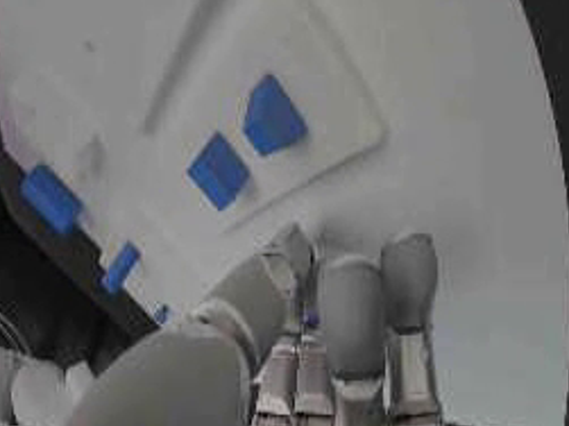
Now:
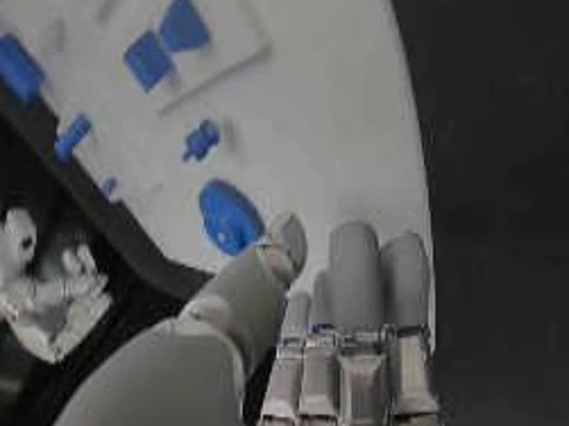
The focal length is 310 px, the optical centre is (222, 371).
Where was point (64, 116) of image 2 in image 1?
[108, 247]
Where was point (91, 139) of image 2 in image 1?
[141, 269]
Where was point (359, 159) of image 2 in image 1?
[493, 257]
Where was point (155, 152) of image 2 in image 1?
[219, 278]
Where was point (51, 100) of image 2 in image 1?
[91, 231]
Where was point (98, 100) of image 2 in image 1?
[149, 226]
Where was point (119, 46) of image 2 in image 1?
[176, 159]
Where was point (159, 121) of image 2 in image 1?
[226, 242]
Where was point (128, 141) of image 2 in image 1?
[185, 268]
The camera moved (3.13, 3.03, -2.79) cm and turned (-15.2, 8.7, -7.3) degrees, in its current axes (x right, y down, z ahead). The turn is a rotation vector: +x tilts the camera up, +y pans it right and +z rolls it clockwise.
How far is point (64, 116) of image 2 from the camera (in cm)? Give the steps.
Same point in image 1: (108, 247)
Lens distortion: too large to triangulate
Estimated depth: about 27.4 cm
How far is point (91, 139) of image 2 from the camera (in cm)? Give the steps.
Same point in image 1: (141, 269)
Lens distortion: too large to triangulate
Estimated depth: about 27.4 cm
